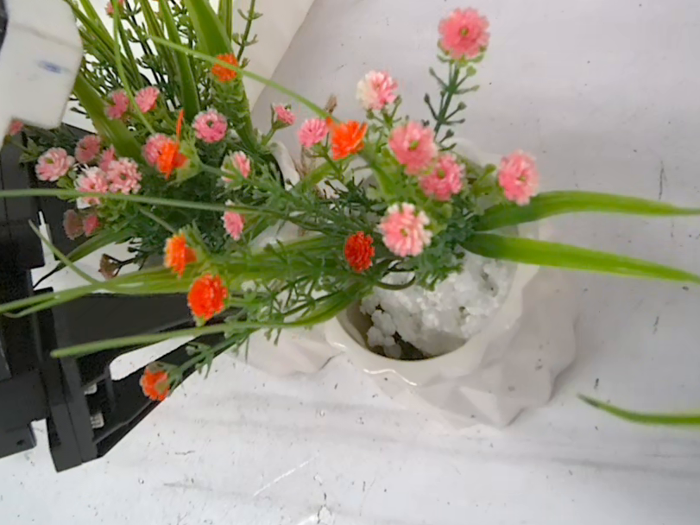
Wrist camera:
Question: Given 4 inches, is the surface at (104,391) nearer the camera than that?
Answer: Nope

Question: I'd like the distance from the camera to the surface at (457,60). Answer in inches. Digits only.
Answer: 5.1

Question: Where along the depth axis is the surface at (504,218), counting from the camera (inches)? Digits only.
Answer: 5.9

